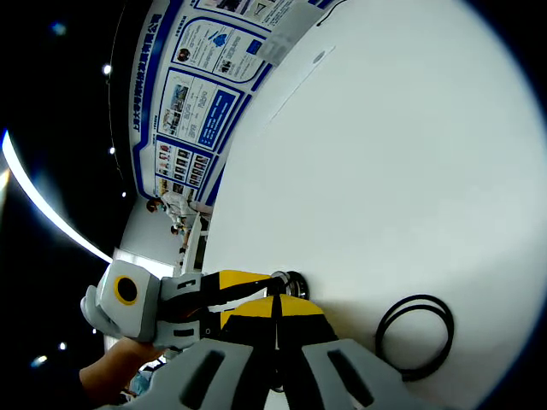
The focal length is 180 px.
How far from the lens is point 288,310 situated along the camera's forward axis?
8.7 cm

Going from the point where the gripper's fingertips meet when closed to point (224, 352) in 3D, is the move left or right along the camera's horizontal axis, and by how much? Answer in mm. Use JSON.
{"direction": "left", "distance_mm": 24}

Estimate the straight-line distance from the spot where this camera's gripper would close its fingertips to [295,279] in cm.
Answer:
1.8

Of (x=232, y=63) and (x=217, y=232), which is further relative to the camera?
(x=232, y=63)

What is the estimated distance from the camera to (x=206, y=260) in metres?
0.60

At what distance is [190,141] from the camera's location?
237.8 cm

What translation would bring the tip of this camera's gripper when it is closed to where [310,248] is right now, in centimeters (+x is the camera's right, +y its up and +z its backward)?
(2.4, 3.0, -2.4)

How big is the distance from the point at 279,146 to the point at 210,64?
2044 millimetres

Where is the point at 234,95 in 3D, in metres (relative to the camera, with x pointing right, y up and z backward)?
(-0.514, 1.412, -1.818)

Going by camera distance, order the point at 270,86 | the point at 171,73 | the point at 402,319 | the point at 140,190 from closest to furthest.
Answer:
1. the point at 402,319
2. the point at 270,86
3. the point at 171,73
4. the point at 140,190

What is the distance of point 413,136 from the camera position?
3.37 inches

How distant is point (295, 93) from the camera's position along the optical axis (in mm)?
320

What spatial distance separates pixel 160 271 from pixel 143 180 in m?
1.95

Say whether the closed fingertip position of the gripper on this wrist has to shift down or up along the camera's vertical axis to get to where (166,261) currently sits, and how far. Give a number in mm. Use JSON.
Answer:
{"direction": "down", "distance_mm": 1000}

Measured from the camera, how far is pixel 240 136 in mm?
776

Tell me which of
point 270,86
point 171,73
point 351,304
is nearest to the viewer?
point 351,304

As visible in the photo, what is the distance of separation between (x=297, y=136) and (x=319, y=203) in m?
0.13

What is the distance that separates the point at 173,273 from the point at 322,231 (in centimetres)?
392.4

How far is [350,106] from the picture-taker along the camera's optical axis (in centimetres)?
15.1

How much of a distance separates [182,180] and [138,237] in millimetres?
1690

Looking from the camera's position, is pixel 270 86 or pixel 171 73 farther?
pixel 171 73

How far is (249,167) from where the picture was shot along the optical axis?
0.43 meters

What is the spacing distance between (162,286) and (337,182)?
0.676 ft

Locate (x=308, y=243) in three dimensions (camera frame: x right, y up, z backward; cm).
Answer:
(2.7, -2.8, -15.3)

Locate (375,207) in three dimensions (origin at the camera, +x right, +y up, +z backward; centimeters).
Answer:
(6.3, 0.3, -10.4)

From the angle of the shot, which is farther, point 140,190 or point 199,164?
point 140,190

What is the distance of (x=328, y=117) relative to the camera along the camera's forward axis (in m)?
0.18
